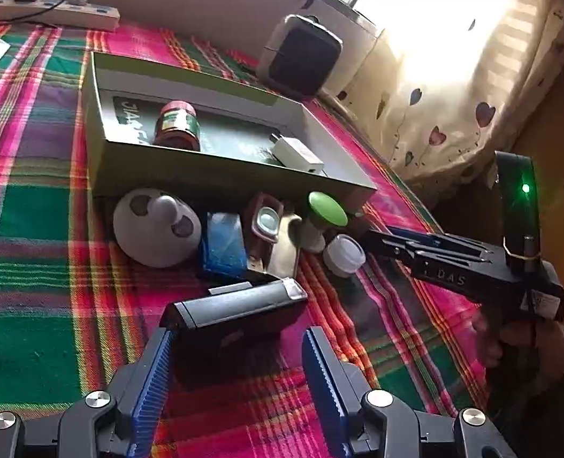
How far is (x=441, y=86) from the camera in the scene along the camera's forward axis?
0.688 meters

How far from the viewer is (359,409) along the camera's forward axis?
0.242ft

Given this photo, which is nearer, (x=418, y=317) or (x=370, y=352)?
(x=370, y=352)

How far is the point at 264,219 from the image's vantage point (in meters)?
0.192

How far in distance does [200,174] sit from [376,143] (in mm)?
632

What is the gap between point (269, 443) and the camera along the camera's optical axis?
0.120 metres

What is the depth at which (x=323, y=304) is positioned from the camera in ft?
0.666

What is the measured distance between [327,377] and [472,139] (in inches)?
31.44

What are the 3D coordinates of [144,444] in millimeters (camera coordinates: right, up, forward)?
(-33, -54, 65)

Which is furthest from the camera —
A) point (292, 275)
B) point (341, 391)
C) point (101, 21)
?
point (101, 21)

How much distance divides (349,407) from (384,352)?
0.144m

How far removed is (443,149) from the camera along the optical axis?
0.716 meters

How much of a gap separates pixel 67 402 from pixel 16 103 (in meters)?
0.218

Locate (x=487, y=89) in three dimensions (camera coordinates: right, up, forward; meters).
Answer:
(0.518, 0.345, 0.646)

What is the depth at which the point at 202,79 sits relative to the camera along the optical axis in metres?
0.287

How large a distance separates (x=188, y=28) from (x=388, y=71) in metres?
0.464

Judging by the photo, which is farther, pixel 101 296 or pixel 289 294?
pixel 289 294

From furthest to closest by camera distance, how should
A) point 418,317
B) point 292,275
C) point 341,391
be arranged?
point 418,317
point 292,275
point 341,391

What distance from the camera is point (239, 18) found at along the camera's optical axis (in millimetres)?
585

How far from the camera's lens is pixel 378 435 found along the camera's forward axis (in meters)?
0.067

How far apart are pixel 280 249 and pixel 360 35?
2.393 feet

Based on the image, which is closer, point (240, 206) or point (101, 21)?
point (240, 206)

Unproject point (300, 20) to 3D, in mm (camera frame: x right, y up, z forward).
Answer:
(41, 334, 452)
